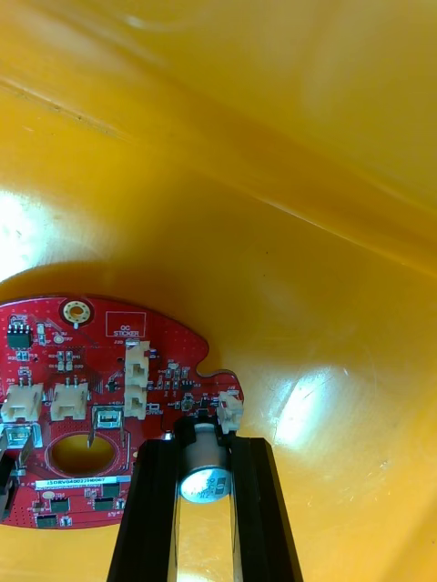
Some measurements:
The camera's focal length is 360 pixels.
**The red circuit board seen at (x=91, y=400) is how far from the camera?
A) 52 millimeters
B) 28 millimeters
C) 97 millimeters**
C

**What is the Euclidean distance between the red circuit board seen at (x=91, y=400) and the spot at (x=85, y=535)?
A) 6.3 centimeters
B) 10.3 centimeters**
A

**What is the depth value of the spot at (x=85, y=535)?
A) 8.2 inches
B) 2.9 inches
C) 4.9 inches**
C

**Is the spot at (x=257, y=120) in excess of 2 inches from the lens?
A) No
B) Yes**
B

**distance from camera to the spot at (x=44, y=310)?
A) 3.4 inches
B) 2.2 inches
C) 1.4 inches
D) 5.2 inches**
A

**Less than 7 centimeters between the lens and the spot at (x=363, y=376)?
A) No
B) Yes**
A

